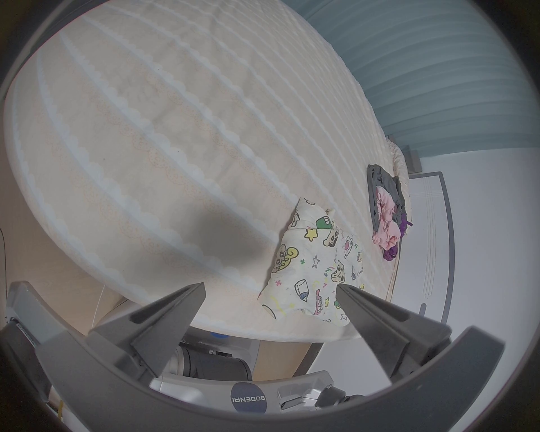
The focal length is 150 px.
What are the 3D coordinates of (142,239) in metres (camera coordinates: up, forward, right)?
(-0.025, 0.125, -0.136)

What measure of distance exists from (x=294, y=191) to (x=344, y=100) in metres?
0.542

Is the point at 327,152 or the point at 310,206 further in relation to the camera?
the point at 327,152

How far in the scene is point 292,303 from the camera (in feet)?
0.571

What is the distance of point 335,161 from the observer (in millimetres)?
349

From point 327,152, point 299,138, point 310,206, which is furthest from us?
point 327,152

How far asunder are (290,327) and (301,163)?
12.70 inches

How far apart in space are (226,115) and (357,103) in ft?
2.592

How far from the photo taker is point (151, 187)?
132mm

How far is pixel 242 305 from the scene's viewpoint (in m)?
0.189

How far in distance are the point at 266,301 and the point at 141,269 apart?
16.0cm

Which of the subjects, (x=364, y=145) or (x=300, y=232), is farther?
(x=364, y=145)

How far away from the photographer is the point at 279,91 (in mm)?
248

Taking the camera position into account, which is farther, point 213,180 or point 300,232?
point 300,232

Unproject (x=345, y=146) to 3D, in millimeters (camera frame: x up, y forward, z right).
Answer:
(217, 395, 237)

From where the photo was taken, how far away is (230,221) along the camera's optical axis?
0.609 feet

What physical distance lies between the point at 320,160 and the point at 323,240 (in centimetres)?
19.0

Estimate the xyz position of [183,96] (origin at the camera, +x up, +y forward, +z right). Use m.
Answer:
(0.166, 0.147, -0.118)

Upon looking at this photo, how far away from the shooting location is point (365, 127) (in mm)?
575

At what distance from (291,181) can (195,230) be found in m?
0.175

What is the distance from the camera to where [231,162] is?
0.190 metres

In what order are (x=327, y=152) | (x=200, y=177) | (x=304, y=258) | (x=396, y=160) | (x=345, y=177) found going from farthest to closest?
1. (x=396, y=160)
2. (x=345, y=177)
3. (x=327, y=152)
4. (x=304, y=258)
5. (x=200, y=177)

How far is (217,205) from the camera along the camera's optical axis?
6.96 inches
